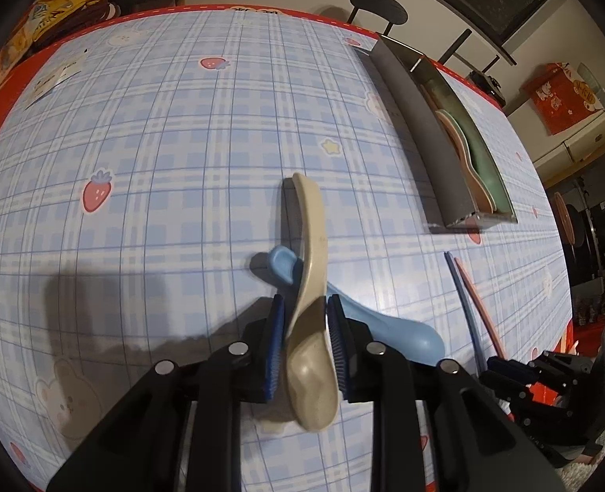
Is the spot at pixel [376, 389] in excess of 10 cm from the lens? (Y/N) N
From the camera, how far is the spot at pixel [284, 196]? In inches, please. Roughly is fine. About 6 in from the camera.
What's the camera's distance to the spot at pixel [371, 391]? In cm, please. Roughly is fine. About 6 cm.
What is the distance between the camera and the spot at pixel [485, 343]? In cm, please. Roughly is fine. 17 cm.
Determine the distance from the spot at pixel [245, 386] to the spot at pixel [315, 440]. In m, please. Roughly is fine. About 0.09 m.
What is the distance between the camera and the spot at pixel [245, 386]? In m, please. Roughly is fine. Depth: 0.06 m.
